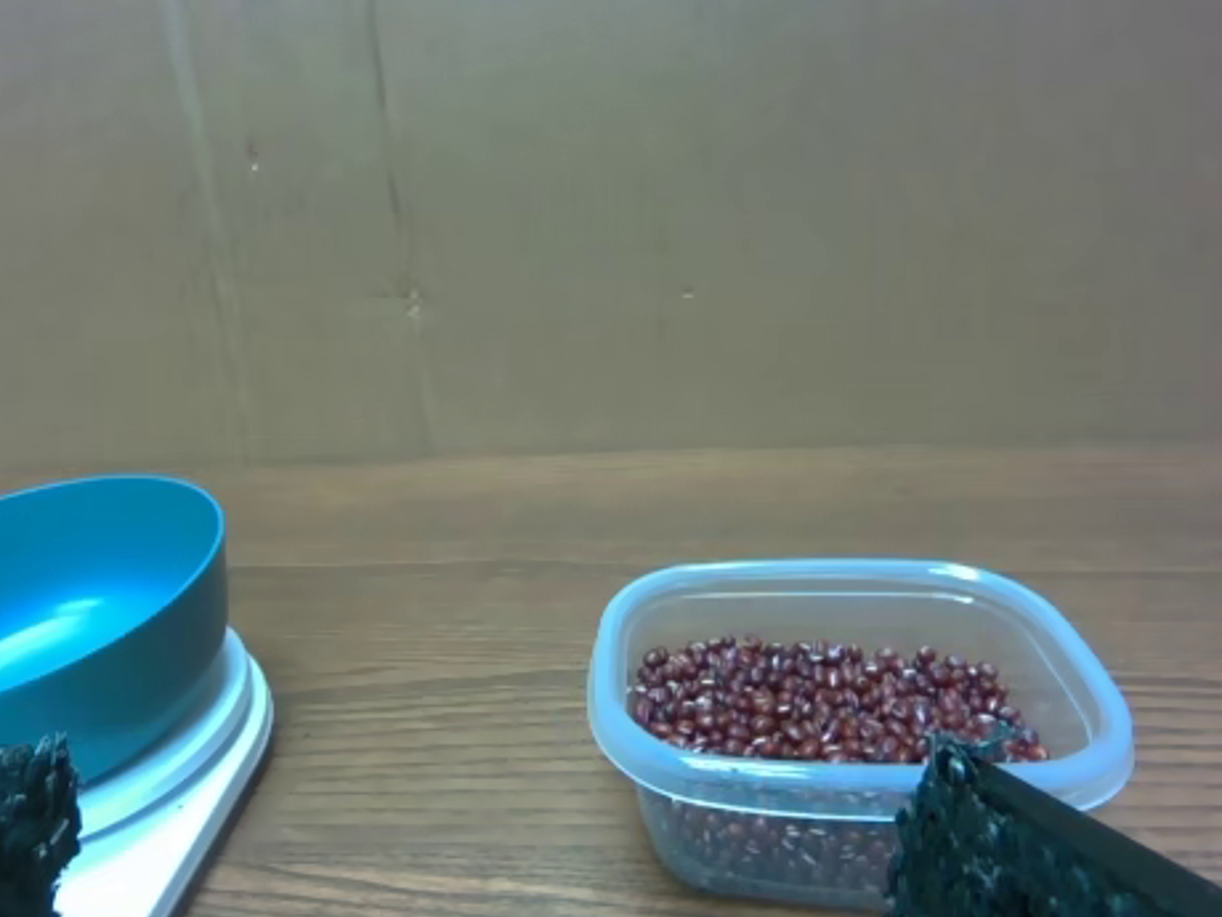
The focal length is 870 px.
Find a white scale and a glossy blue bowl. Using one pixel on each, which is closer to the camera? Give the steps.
White scale: pixel (163, 806), depth ~ 31.9 cm
Glossy blue bowl: pixel (25, 623), depth ~ 39.7 cm
Compare the depths: 31.9 < 39.7
Closer: white scale
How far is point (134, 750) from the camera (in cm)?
31.2
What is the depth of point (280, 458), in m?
0.678
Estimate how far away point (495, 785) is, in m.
0.346
